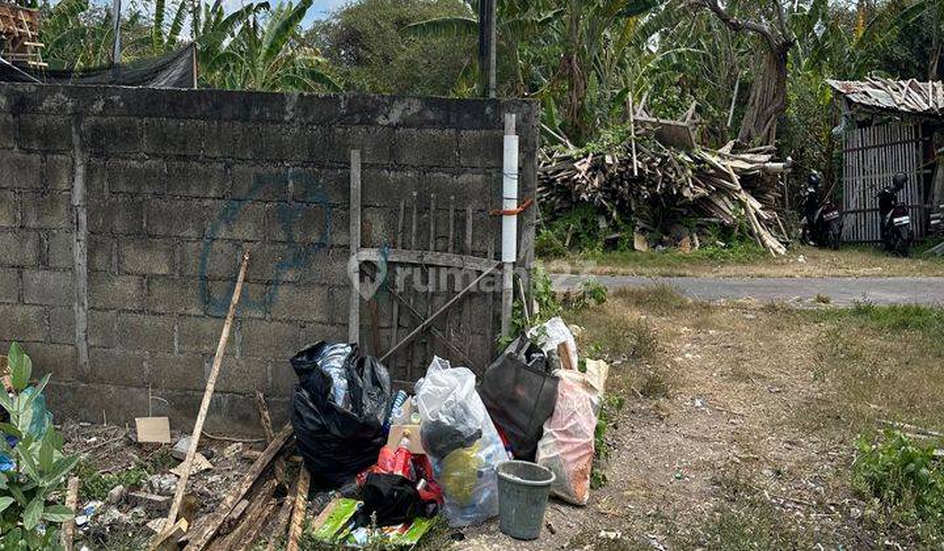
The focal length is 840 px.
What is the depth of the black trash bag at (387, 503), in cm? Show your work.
Opposite edges: (359, 500), (423, 500)
Physical span ≈ 33.1 cm
Span in the image = 423 - 359 = 64 px
Depth = focal length × physical span / span in the image = 840 × 33.1 / 64 = 434.4 cm
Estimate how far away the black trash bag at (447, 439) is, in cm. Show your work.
Opposite edges: (422, 426), (479, 438)
Physical span ≈ 32.0 cm
Span in the image = √((479 - 422)² + (438 - 426)²) = 58 px
Depth = focal length × physical span / span in the image = 840 × 32.0 / 58 = 463.4 cm
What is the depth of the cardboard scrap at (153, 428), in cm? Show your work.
Opposite edges: (135, 430), (170, 430)
Physical span ≈ 23.1 cm
Span in the image = 170 - 135 = 35 px
Depth = focal length × physical span / span in the image = 840 × 23.1 / 35 = 554.4 cm
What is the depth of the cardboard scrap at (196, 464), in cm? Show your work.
Opposite edges: (170, 472), (208, 459)
Physical span ≈ 24.8 cm
Span in the image = √((208 - 170)² + (472 - 459)²) = 40 px
Depth = focal length × physical span / span in the image = 840 × 24.8 / 40 = 520.8 cm
